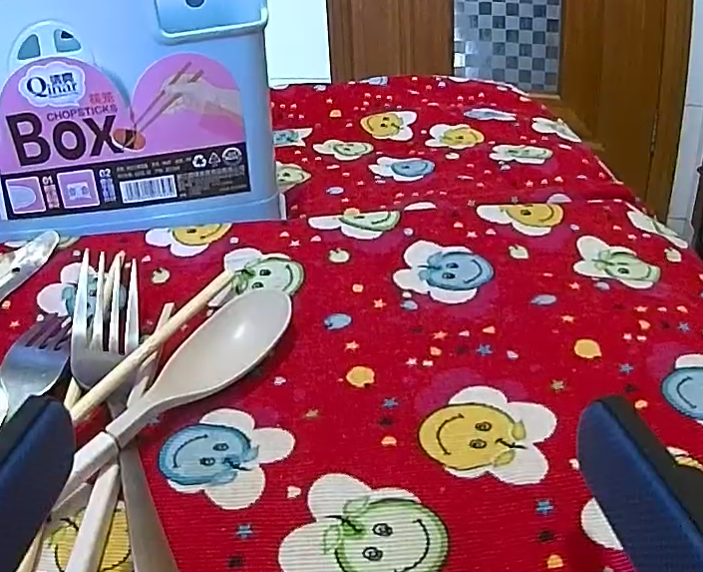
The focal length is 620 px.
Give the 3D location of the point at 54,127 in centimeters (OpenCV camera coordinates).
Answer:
(-13.3, -6.9, 24.5)

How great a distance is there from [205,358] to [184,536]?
0.212 feet

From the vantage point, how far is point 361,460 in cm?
16.1

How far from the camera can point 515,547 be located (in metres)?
0.13

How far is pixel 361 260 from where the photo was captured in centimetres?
24.5

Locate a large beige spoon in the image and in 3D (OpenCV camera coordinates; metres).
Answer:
[222, 342], at (-0.042, 0.019, 0.199)

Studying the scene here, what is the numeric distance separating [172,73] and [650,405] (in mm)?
225

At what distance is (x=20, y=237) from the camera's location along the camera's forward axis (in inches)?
10.81

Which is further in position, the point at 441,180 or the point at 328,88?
the point at 328,88

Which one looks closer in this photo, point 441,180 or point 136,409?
point 136,409

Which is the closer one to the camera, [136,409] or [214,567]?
[214,567]

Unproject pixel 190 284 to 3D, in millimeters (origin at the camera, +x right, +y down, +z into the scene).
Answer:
(-65, 0, 243)

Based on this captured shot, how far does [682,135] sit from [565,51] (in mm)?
356

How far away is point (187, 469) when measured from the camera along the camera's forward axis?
6.37 inches

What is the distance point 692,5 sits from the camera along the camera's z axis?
1124 millimetres

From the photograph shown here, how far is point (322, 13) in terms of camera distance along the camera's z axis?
138.2 centimetres

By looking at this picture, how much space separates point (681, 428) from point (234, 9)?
0.886 feet

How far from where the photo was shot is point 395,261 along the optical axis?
0.810ft
